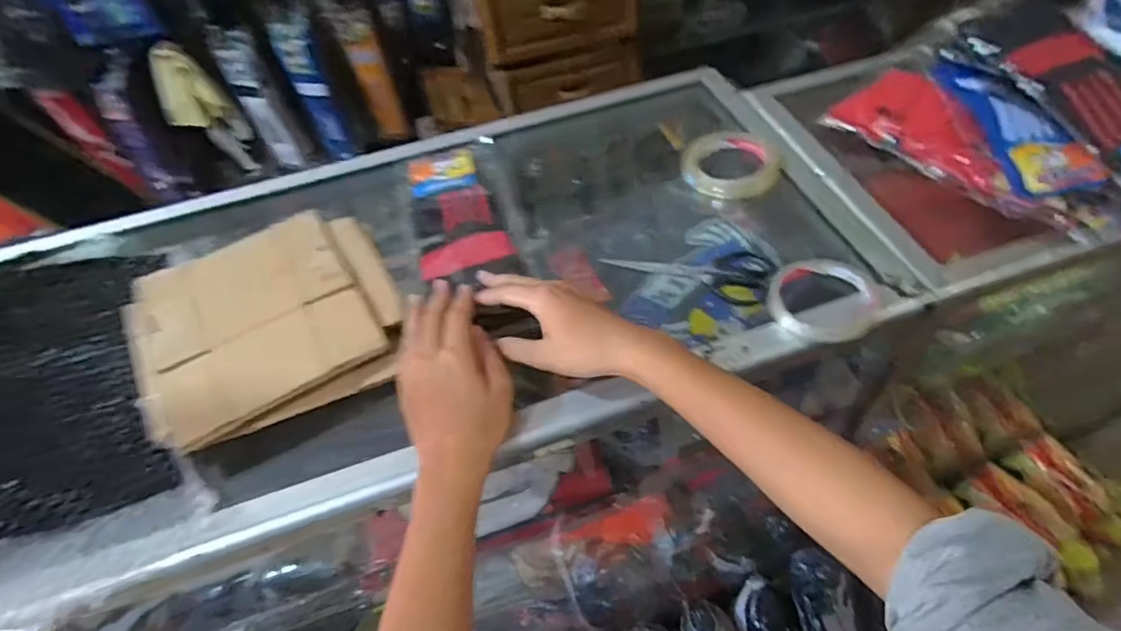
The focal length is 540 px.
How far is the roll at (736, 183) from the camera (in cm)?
58.1
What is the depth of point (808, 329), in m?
0.451
